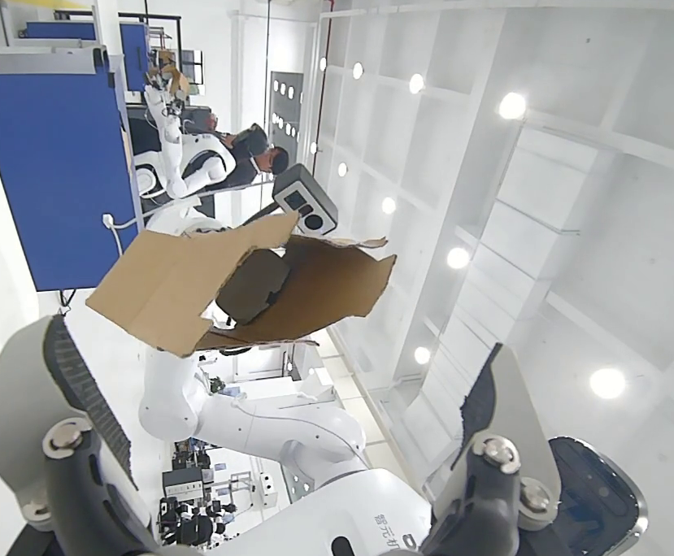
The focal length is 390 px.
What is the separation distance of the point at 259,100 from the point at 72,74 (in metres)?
6.650

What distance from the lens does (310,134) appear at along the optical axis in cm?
752.8

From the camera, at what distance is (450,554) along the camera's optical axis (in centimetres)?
6.3

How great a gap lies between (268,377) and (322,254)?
6695 millimetres

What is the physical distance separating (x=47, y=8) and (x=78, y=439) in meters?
4.025

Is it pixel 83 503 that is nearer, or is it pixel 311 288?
pixel 83 503

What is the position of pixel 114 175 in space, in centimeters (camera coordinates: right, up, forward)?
(-61.9, 29.0, 104.9)

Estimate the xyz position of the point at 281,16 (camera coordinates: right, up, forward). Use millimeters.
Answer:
(-909, 4243, 6696)

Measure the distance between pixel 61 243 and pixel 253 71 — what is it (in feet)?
21.984

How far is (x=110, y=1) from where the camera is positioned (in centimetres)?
193.1

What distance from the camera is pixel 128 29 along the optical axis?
98.95 inches

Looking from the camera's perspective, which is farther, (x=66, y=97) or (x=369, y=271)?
(x=66, y=97)

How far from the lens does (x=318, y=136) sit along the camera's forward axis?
24.845 ft

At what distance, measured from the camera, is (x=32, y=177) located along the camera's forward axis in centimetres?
97.5

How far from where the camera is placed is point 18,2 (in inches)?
89.06

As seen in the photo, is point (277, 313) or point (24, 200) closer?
point (277, 313)

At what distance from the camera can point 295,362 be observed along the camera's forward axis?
6759 mm
